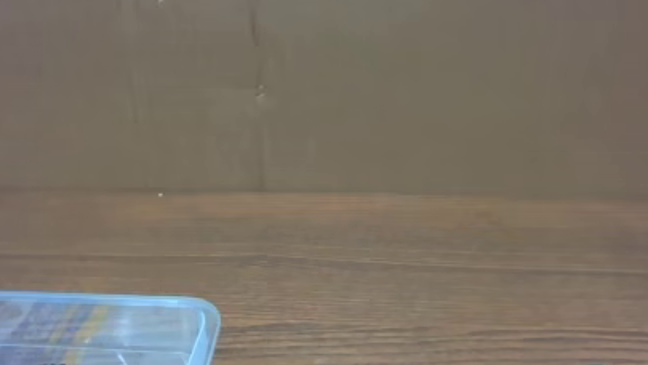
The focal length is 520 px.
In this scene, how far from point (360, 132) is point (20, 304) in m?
0.410

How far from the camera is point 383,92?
23.08 inches

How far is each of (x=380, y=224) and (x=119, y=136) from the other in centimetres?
32.9

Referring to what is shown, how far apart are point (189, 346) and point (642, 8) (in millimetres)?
546

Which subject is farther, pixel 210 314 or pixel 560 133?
pixel 560 133

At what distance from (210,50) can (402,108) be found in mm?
223

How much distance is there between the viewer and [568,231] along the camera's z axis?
54.3 centimetres

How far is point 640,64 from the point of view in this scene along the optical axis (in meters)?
0.561

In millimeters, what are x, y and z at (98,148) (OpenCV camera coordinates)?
(-275, -42, 629)

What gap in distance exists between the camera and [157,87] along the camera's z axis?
1.954 feet

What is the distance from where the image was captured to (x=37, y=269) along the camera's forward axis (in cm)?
48.2

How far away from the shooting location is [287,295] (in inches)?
17.45

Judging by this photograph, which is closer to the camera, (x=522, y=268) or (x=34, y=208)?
(x=522, y=268)

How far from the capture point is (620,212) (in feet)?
1.911

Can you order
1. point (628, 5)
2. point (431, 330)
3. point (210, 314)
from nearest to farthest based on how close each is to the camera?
point (210, 314) < point (431, 330) < point (628, 5)

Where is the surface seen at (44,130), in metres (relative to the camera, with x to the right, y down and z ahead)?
(-0.340, -0.063, 0.624)

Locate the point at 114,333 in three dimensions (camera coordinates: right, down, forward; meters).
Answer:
(-0.115, 0.083, 0.279)

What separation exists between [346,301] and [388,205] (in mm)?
195

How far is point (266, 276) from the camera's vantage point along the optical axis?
470mm

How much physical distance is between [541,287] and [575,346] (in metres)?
0.076

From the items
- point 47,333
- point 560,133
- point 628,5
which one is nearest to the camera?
point 47,333

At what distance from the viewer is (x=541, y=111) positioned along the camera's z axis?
586 mm

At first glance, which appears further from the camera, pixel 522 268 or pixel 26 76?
pixel 26 76
